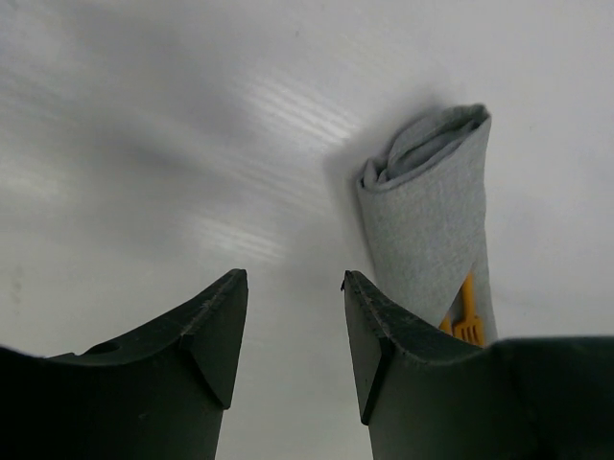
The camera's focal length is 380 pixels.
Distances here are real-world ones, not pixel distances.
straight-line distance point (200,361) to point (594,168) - 35.8 centimetres
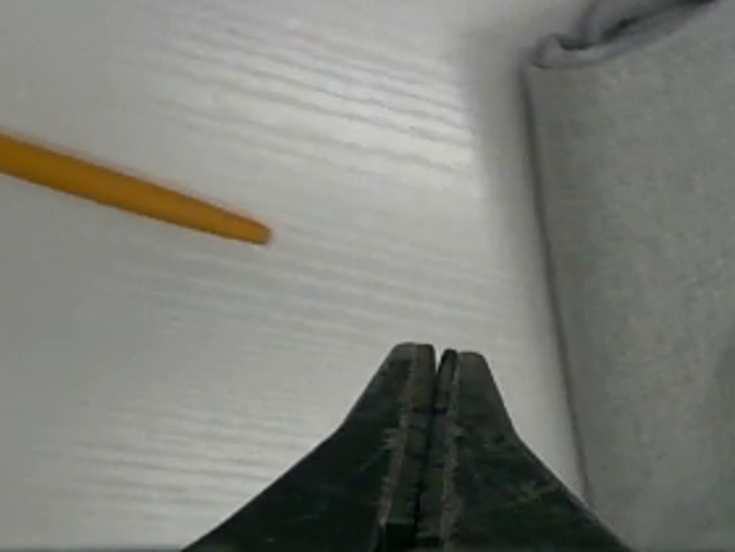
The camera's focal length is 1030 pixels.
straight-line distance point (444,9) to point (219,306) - 9.8 centimetres
